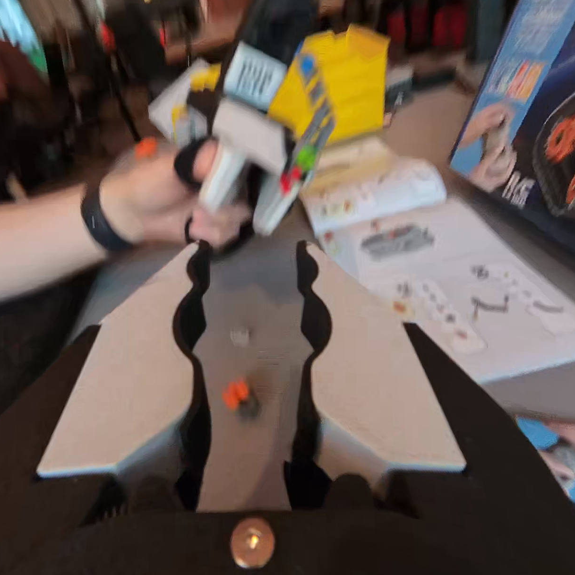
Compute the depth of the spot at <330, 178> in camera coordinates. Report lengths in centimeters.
42 cm.
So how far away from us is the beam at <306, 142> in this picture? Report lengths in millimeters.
158 mm.
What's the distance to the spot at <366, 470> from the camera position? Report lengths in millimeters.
67 mm.
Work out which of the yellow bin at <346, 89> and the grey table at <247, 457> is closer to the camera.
The grey table.
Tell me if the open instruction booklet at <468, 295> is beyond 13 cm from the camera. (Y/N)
Y.
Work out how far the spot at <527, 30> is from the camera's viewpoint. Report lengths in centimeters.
29 cm.
